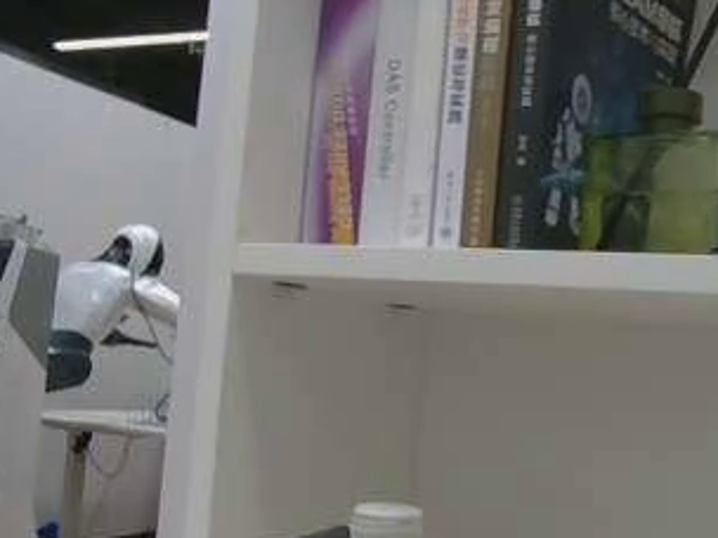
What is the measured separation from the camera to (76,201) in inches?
175.95

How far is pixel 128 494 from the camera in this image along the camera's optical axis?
14.940 feet

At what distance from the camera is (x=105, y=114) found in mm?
4609

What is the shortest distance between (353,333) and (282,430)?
9.6 centimetres

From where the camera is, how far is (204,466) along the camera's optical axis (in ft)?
1.755

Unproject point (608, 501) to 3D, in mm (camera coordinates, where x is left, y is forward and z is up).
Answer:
(-178, 646, -168)

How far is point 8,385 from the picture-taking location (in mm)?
2718

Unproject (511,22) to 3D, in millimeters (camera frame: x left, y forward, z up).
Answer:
(-86, 529, 139)

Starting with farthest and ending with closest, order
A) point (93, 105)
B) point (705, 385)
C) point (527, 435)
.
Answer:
point (93, 105) → point (527, 435) → point (705, 385)

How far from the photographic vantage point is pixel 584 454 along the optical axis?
0.659 metres

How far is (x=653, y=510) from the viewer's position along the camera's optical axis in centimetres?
62.8

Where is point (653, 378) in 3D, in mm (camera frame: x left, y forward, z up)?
(-209, 639, -78)

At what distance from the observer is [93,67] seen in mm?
7547

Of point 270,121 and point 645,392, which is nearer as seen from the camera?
point 270,121

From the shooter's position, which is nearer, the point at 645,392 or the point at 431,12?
the point at 431,12

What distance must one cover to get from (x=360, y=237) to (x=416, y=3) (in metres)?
0.145

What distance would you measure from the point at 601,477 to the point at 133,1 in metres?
7.354

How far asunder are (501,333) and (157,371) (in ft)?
13.084

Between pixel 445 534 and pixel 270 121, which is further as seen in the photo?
pixel 445 534

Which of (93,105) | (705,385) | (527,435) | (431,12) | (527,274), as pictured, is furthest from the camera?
(93,105)

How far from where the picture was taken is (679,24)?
0.637 m

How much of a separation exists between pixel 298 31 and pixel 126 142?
14.012 ft

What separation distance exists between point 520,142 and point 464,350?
9.64 inches
